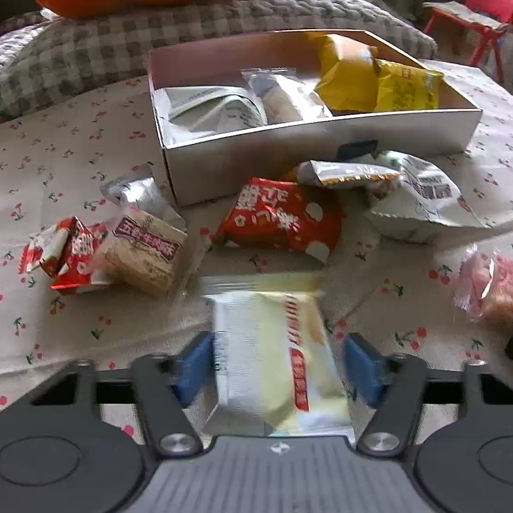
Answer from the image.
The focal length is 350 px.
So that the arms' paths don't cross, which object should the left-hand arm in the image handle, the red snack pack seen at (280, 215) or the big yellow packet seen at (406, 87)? the red snack pack
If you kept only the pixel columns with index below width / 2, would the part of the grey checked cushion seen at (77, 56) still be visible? yes
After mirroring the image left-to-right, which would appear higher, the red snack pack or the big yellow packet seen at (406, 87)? the big yellow packet
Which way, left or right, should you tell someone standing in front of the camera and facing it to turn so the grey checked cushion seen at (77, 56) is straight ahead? right
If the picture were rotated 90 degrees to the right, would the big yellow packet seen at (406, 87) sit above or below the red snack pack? below
